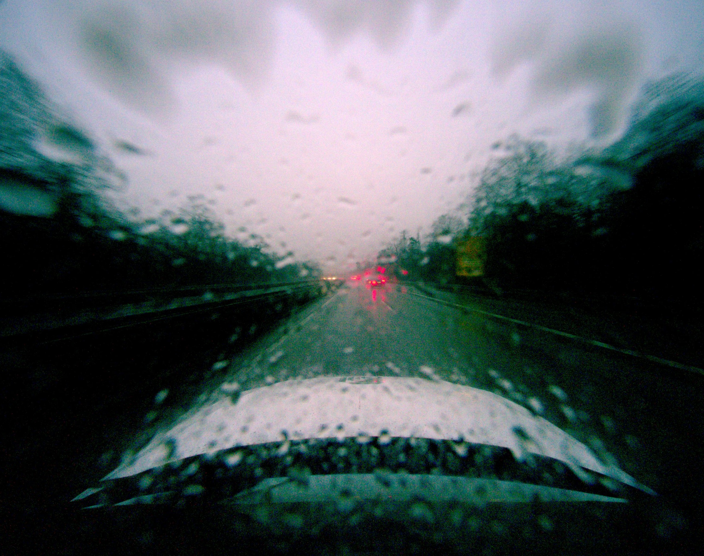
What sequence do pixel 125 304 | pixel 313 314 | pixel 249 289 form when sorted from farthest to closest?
pixel 313 314 → pixel 249 289 → pixel 125 304

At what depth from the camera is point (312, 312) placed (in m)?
11.3

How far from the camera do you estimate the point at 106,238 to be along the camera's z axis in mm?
31176

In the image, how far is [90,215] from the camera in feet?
80.2

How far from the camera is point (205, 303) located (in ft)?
23.4

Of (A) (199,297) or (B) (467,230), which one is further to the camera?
(B) (467,230)

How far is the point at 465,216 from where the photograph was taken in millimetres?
24613

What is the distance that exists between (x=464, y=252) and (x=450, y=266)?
1.84m

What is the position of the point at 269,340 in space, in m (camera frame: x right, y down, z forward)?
(-2.14, 1.53, 6.42)

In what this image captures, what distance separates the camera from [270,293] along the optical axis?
12.5 metres

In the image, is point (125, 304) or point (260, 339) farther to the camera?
point (260, 339)

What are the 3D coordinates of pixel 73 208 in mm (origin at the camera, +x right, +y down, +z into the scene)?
(-32807, -7767, 30470)

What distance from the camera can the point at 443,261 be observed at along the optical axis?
88.8 ft

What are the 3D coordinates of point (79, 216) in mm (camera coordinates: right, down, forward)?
(-25431, -5420, 24177)

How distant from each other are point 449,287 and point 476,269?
3.18 meters

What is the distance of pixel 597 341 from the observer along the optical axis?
6092 millimetres

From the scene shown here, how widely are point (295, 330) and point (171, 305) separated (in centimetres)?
315

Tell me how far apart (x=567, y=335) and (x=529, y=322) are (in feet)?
5.80

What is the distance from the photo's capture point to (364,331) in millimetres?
7402

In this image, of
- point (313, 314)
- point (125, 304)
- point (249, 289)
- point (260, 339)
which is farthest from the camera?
point (313, 314)

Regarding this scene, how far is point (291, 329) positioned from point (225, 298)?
8.32ft

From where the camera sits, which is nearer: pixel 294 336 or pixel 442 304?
pixel 294 336

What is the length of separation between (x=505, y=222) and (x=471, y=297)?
306 inches
